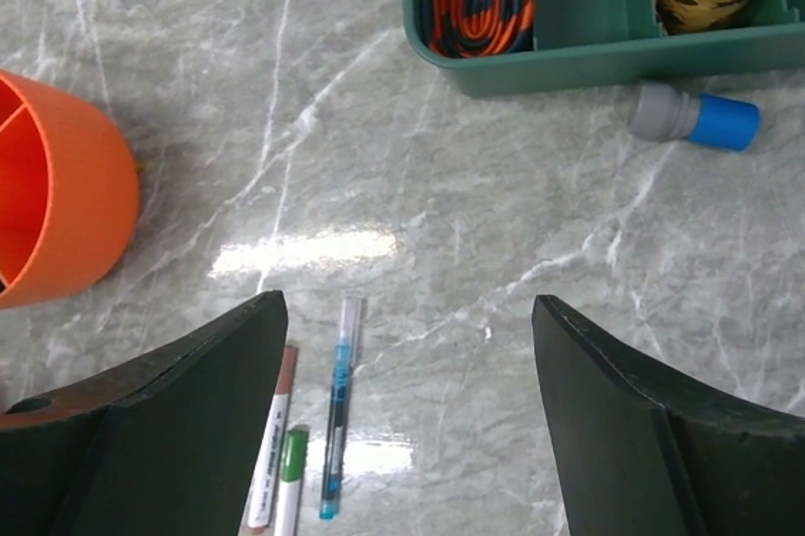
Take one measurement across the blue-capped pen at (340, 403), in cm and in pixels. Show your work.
Physical size ≈ 14.1 cm
Endpoints: (326, 518), (353, 298)
Apparent size = √((353 − 326)² + (518 − 298)²) = 222 px
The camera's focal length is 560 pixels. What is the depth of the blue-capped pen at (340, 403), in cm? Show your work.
Distance = focal length × physical size / apparent size = 560 × 14.1 / 222 = 35.6 cm
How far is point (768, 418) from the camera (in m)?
0.070
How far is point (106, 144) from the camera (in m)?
0.342
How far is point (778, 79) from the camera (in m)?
0.326
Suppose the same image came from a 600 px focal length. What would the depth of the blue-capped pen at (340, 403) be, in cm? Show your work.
Distance = focal length × physical size / apparent size = 600 × 14.1 / 222 = 38.1 cm
